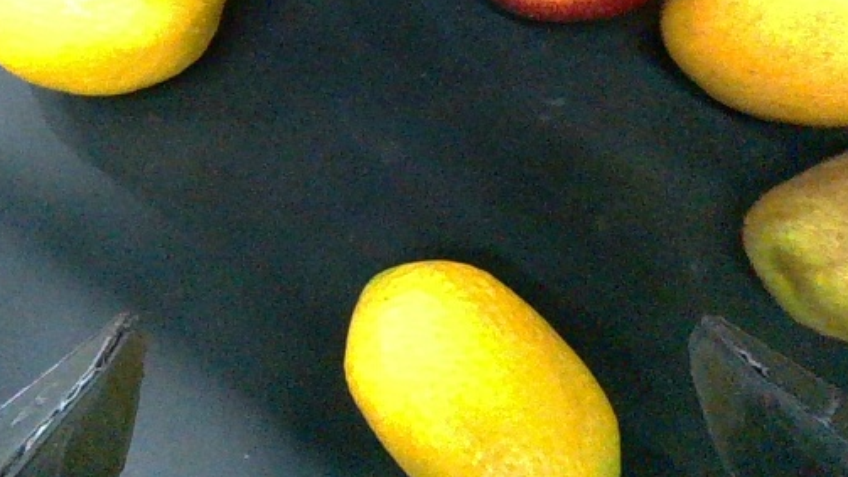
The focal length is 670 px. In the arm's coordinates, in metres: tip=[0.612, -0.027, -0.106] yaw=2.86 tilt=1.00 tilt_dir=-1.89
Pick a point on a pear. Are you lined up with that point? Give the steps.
Pear: at (830, 241)
Going straight down, the gripper lands at: (365, 414)
Error right in the picture ≈ 0.124 m
Error up in the picture ≈ 0.045 m
Picture right, in the arm's axes = (cos(yaw), sin(yaw)) = (cos(2.86), sin(2.86)) = (-0.961, 0.278)
Picture up, in the arm's axes = (-sin(yaw), cos(yaw)) = (-0.278, -0.961)
Move = error right × picture right + error up × picture up = 0.124 × (-0.961, 0.278) + 0.045 × (-0.278, -0.961) = (-0.132, -0.009) m
Goal = tip + move = (0.612, -0.027) + (-0.132, -0.009) = (0.480, -0.036) m
Length of the move = √((-0.132)² + (-0.009)²) = 0.132 m
Lined up (within 0.02 m)? 0.132 ≥ 0.02, so no
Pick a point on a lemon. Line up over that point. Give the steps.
Lemon: at (484, 401)
Going straight down, the gripper lands at: (365, 414)
Error right in the picture ≈ 0.026 m
Error up in the picture ≈ 0.001 m
Picture right, in the arm's axes = (cos(yaw), sin(yaw)) = (cos(2.86), sin(2.86)) = (-0.961, 0.278)
Picture up, in the arm's axes = (-sin(yaw), cos(yaw)) = (-0.278, -0.961)
Move = error right × picture right + error up × picture up = 0.026 × (-0.961, 0.278) + 0.001 × (-0.278, -0.961) = (-0.025, 0.006) m
Goal = tip + move = (0.612, -0.027) + (-0.025, 0.006) = (0.587, -0.021) m
Length of the move = √((-0.025)² + 0.006²) = 0.026 m
Lined up already (within 0.02 m)? 0.026 ≥ 0.02, so no
